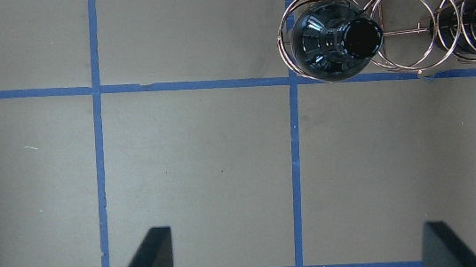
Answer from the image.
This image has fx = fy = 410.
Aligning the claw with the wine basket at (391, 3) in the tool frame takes 14.3 centimetres right and 12.2 centimetres up.
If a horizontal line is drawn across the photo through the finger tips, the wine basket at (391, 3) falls above it.
